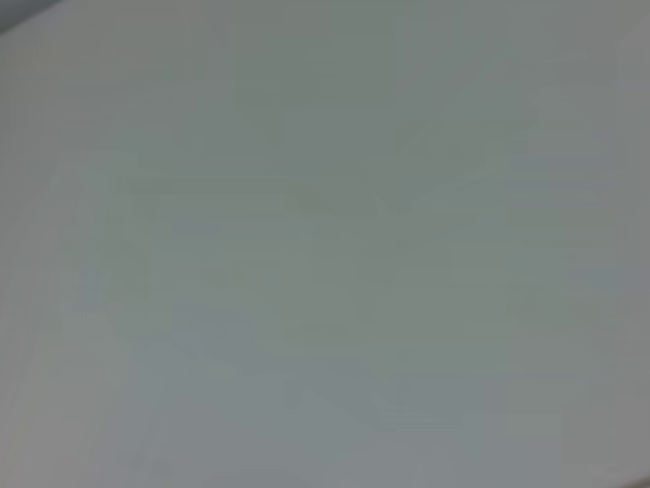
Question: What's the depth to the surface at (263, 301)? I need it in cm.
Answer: Around 45.1 cm

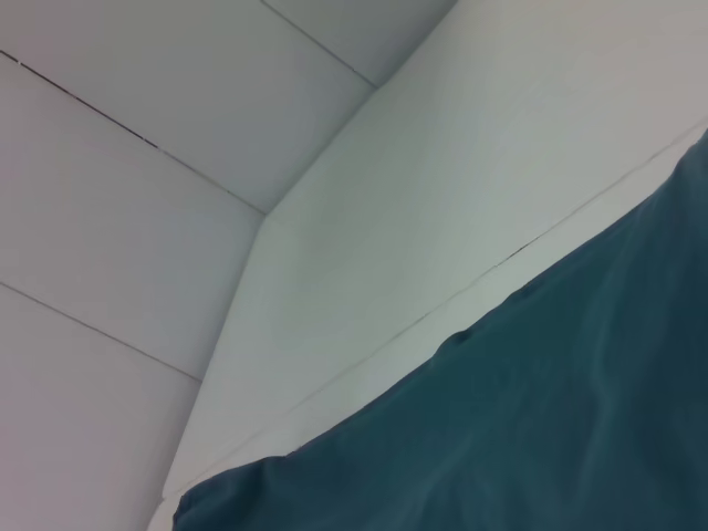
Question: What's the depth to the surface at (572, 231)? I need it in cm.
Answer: Around 43.7 cm

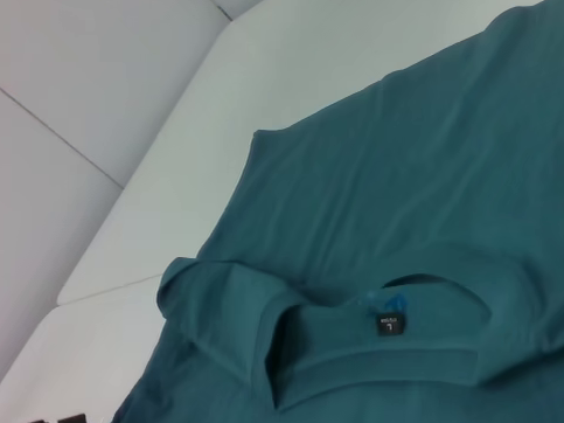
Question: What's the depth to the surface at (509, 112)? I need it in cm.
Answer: Around 47.7 cm

